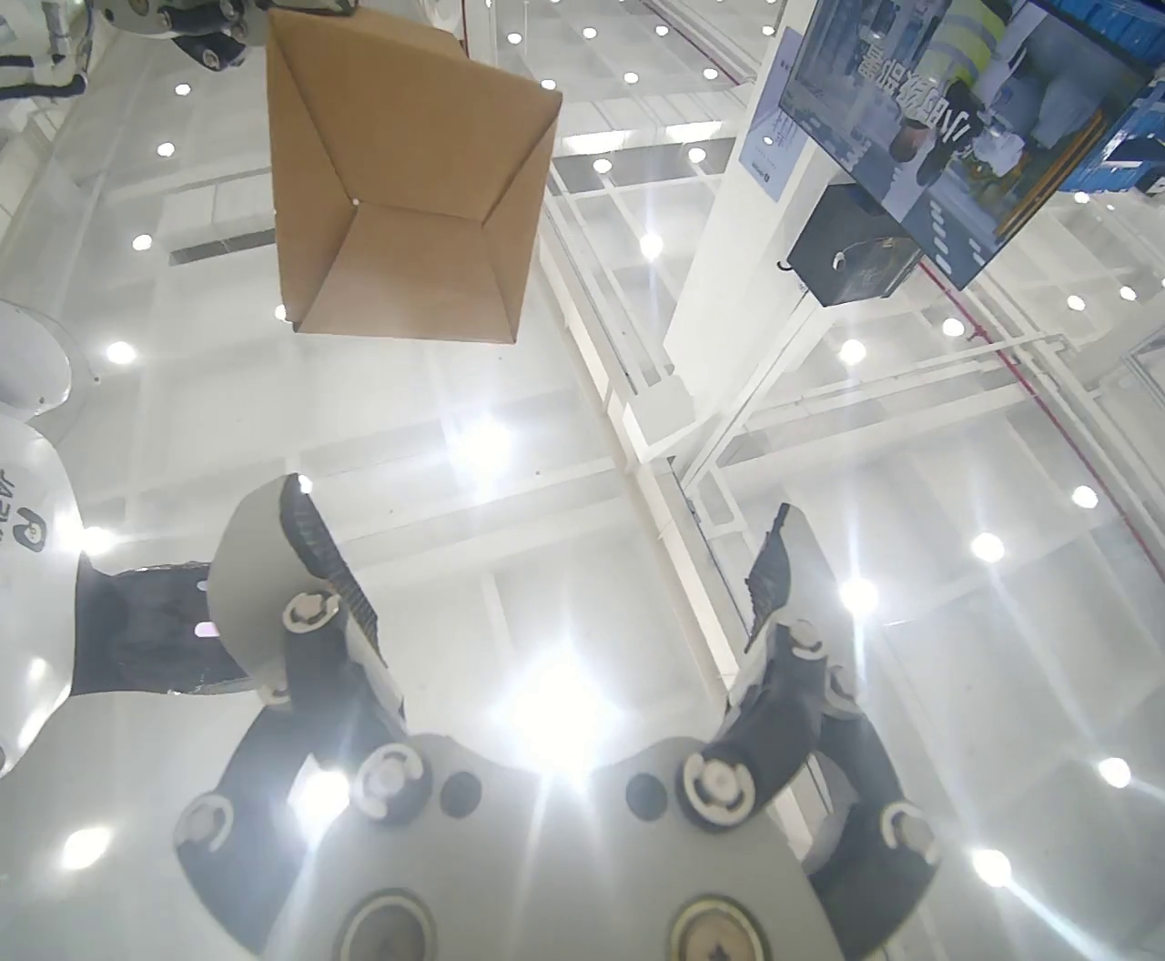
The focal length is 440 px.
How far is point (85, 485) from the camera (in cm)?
429.7
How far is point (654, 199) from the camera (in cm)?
617.6
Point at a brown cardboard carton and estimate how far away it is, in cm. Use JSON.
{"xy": [410, 158], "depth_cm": 11.8}
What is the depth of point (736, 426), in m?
5.03
